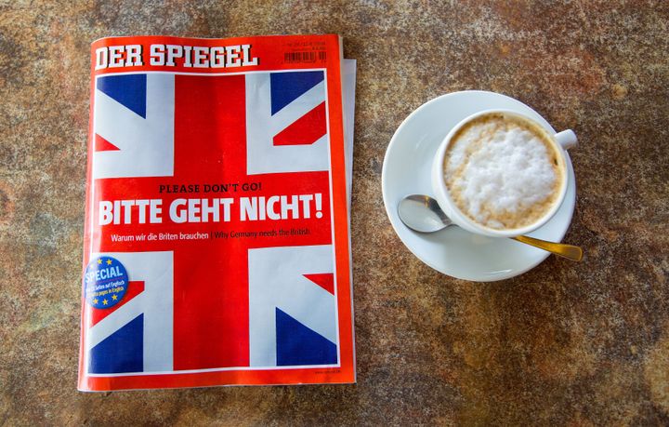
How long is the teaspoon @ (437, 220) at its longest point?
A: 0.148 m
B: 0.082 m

A

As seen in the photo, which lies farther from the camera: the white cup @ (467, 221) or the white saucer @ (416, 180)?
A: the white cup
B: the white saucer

B

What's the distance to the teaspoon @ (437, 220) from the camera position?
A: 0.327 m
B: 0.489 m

B

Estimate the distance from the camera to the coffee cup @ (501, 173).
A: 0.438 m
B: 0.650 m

A

